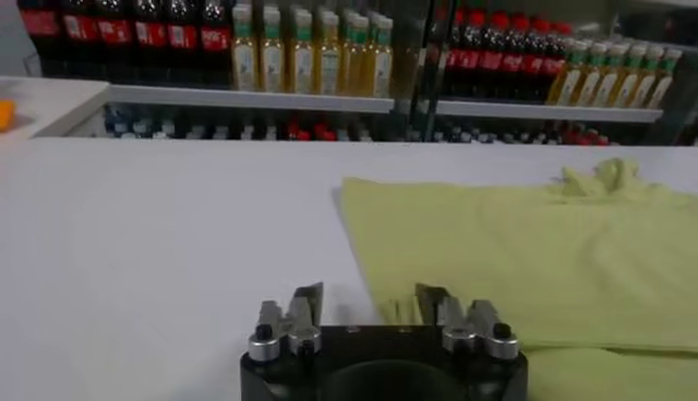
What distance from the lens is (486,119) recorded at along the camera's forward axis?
1.29 meters

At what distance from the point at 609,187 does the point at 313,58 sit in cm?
73.1

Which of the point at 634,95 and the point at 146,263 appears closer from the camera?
the point at 146,263

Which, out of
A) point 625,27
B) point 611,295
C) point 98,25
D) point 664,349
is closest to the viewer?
point 664,349

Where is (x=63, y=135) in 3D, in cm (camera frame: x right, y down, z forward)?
(-40.2, -9.9, 50.2)

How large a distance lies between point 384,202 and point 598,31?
61.06 inches

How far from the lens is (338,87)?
38.31 inches

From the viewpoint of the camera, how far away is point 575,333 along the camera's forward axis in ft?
0.80

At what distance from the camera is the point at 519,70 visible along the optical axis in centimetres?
106.0

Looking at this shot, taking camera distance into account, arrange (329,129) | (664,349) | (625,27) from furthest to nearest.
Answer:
(625,27)
(329,129)
(664,349)

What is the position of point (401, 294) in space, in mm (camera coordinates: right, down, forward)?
(39, 65, 264)

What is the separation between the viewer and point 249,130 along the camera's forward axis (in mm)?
1071

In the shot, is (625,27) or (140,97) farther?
(625,27)

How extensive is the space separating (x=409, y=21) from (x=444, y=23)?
0.10 meters

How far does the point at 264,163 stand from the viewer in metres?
0.42

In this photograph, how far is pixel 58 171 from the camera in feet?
1.16

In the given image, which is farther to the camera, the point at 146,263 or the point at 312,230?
the point at 312,230

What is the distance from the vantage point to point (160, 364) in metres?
0.20

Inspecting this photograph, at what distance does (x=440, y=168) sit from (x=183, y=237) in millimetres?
312

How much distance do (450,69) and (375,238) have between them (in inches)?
33.60

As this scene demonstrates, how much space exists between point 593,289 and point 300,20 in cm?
85.1

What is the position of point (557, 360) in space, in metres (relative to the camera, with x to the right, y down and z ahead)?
(0.129, 0.095, 0.220)

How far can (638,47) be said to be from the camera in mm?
1118
